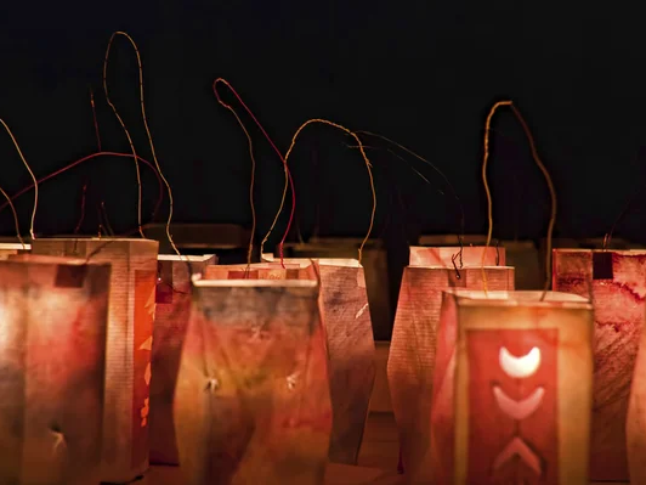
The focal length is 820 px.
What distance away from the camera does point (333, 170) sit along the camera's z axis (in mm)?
4118

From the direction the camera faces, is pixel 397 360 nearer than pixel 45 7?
Yes

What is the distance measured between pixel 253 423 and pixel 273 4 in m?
2.74

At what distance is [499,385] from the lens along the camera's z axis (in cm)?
168

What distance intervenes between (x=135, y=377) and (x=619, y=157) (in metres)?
2.66

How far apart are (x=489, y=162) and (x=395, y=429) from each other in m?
1.53

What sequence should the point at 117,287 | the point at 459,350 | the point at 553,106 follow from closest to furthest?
the point at 459,350
the point at 117,287
the point at 553,106

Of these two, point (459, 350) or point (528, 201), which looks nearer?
point (459, 350)

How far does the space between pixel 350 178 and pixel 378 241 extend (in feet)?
1.95

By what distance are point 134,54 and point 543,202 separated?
213 centimetres

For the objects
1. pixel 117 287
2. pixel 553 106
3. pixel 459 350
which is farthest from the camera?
pixel 553 106

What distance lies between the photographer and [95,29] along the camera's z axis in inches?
156

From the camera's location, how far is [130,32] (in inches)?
156

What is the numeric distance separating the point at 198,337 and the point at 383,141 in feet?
8.00

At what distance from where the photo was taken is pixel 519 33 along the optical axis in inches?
154

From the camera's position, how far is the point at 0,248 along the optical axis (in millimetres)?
2434

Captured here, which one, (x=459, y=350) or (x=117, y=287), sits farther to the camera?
(x=117, y=287)

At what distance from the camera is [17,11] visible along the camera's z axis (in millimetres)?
4039

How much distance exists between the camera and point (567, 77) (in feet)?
12.8

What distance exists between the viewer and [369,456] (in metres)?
2.63

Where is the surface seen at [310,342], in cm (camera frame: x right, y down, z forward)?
(-3, 21, 174)

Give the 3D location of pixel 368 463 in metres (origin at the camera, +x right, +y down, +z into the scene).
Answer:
(0.14, 0.69, 2.55)

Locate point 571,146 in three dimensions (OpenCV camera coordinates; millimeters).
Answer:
(1176, -454, 3899)
